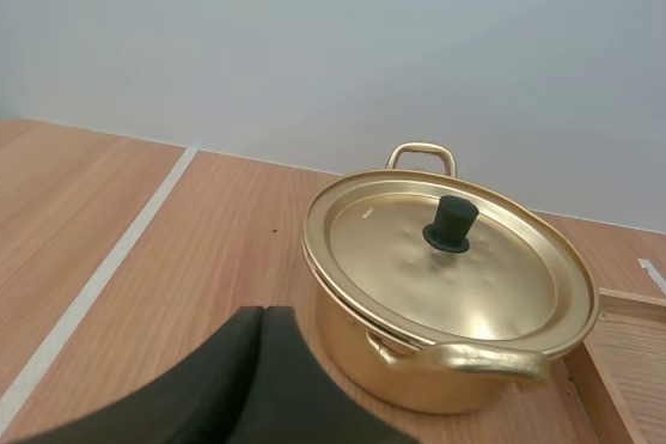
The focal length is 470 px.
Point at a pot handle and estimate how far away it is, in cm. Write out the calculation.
Position in the image: (454, 357)
Edges: (375, 349), (549, 371)
Span in pixels = √((549 - 375)² + (371 - 349)²) = 175 px
Actual span ≈ 7.8 cm
Distance = focal length × actual span / span in pixels = 470 × 7.8 / 175 = 20.9 cm
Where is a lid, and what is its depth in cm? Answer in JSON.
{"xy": [478, 273], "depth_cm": 25.1}
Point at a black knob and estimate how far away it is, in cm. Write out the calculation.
Position in the image: (457, 213)
Edges: (443, 249), (458, 197)
Span in pixels = √((458 - 443)² + (249 - 197)²) = 54 px
Actual span ≈ 3.2 cm
Distance = focal length × actual span / span in pixels = 470 × 3.2 / 54 = 27.9 cm
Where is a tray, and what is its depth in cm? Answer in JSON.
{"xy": [630, 371], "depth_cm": 29.9}
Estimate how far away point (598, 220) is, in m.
0.488
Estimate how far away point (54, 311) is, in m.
0.277
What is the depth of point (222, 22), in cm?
41.1
